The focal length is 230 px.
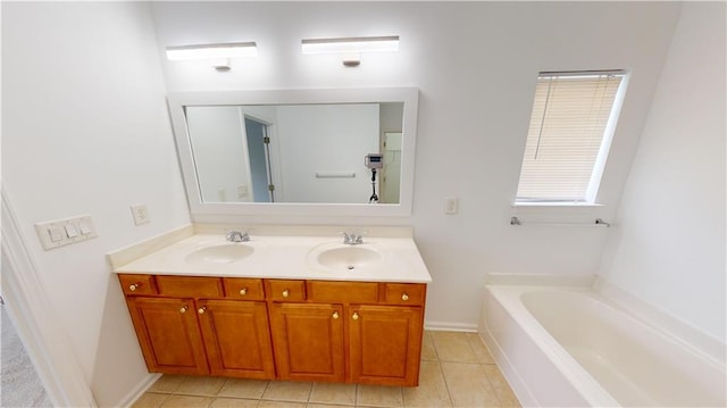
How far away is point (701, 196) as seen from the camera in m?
1.23

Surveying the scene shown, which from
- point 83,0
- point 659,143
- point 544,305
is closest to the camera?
point 83,0

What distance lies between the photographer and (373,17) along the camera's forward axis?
1440 millimetres

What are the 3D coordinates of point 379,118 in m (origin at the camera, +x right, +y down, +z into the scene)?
(0.12, -0.60, 1.60)

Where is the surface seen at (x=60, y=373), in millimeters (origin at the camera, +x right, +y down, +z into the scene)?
(-1416, 792, 1064)

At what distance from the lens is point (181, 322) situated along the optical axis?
135cm

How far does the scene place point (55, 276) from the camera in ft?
3.45

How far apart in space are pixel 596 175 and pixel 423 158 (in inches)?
49.4

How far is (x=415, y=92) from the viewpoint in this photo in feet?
4.91

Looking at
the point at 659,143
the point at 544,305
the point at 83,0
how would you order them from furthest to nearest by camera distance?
the point at 544,305 → the point at 659,143 → the point at 83,0

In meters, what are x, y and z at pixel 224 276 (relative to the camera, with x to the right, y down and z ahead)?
(-0.76, 0.40, 1.25)

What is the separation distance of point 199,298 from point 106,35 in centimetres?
151

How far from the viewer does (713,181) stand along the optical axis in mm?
1187

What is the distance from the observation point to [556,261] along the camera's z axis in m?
1.75

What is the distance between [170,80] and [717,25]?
3.19 metres

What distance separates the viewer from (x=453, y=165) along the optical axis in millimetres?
1624

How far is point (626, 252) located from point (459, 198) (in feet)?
3.90

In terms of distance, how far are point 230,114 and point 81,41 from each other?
70cm

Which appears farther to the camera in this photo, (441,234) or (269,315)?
(441,234)

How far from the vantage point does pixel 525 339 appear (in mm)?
1353

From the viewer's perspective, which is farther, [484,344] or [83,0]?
[484,344]

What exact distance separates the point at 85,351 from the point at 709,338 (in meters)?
3.26
